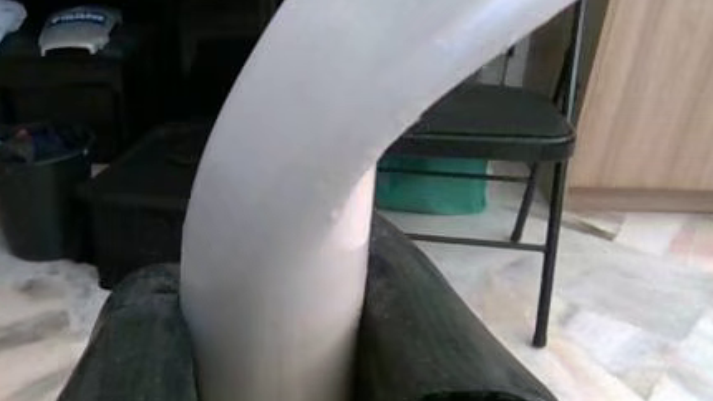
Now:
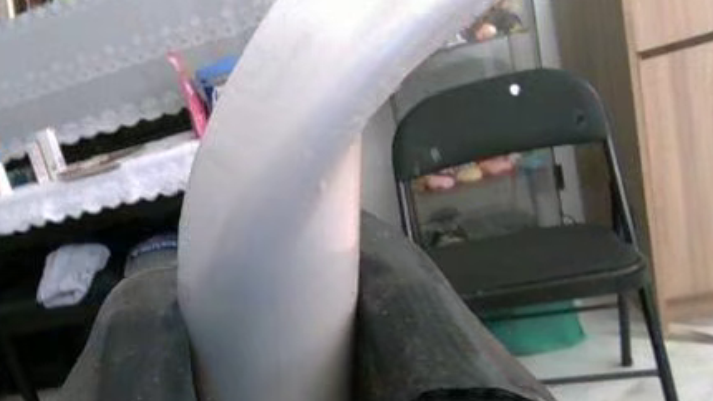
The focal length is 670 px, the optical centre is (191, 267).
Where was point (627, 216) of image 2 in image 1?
[571, 86]
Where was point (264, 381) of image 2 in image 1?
moved
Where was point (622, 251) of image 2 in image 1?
[555, 121]
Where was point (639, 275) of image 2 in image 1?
[564, 148]
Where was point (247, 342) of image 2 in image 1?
moved
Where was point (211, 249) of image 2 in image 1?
moved
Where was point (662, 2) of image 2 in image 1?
out of view
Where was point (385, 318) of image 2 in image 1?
on the gripper
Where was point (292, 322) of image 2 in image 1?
moved
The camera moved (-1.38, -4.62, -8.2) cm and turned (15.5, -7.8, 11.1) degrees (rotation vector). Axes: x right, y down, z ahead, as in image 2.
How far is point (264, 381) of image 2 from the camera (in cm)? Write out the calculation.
Same point in image 1: it moved, so can't triangulate
Depth ≈ 7.3 cm
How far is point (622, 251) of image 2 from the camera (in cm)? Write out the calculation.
Same point in image 1: (555, 121)
Lens distortion: small
Corrected for the turn = (555, 121) rotated by (-15.5, 7.8, -11.1) degrees = (646, 220)
Parallax in y = 220 - 251 = -31 px
Pixels from centre = 220 - 267 = -47 px
Depth = (focal length · move down - pixels from centre · move ahead) / parallax = (670 · (-4.62) - (-47) · (-8.2)) / (-31) = (-3095.4 - 385.4) / (-31) = -3480.8 / (-31) = 112.3 cm
